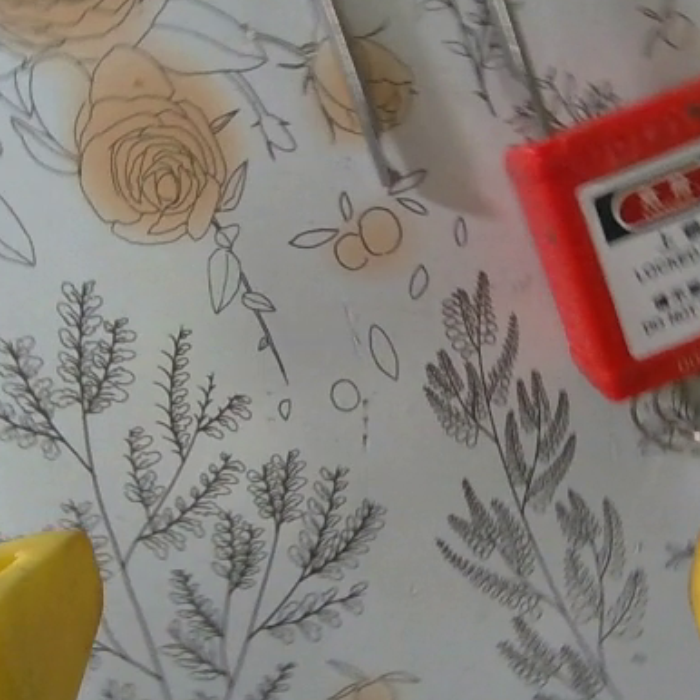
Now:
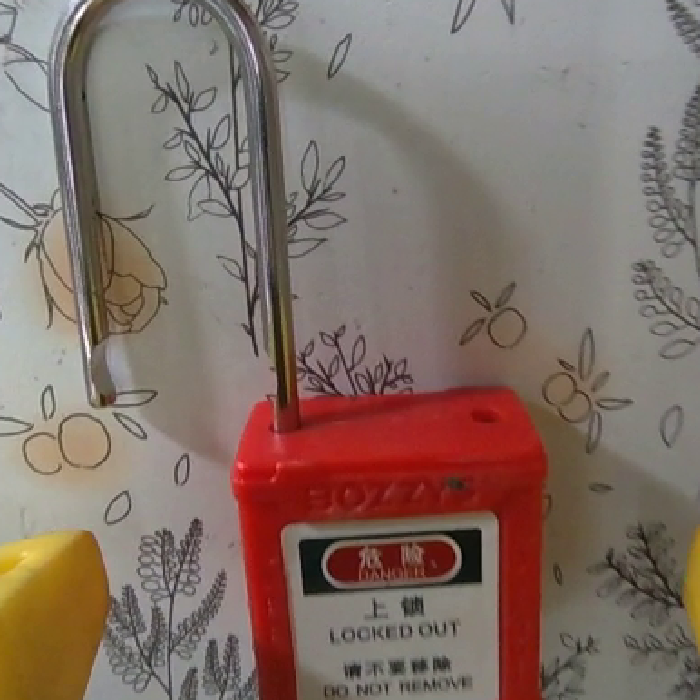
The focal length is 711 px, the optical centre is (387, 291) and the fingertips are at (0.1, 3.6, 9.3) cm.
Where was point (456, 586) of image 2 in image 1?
out of view
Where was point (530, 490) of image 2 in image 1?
out of view
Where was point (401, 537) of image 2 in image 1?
[668, 173]
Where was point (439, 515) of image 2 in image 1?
[691, 143]
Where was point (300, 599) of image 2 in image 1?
[605, 250]
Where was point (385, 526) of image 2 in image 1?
[653, 166]
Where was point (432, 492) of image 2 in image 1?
[680, 124]
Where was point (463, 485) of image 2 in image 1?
out of view
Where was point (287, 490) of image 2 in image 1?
[572, 156]
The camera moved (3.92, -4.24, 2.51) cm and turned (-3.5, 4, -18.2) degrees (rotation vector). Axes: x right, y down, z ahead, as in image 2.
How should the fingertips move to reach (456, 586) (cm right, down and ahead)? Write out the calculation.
Same point in image 1: out of view, so can't triangulate
Depth ≈ 9.0 cm
Right of the camera = (x - centre x) × depth / focal length = (456 - 387) × 9.0 / 711 = 0.9 cm
Down from the camera = (y - centre y) × depth / focal length = (586 - 291) × 9.0 / 711 = 3.7 cm
From the fingertips = (right, down, depth) - fingertips = (0.9, 3.7, 9.0) - (0.1, 3.6, 9.3) = (0.8, 0.1, -0.3) cm
Would closing now pinch that exact spot? yes
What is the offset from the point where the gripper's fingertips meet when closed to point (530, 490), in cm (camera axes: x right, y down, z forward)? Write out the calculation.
Same point in image 1: out of view, so can't triangulate
Depth ≈ 8.6 cm
Right of the camera = (x - centre x) × depth / focal length = (530 - 387) × 8.6 / 711 = 1.7 cm
Down from the camera = (y - centre y) × depth / focal length = (490 - 291) × 8.6 / 711 = 2.4 cm
From the fingertips = (right, down, depth) - fingertips = (1.7, 2.4, 8.6) - (0.1, 3.6, 9.3) = (1.6, -1.2, -0.7) cm
Would closing now pinch that exact spot? maybe
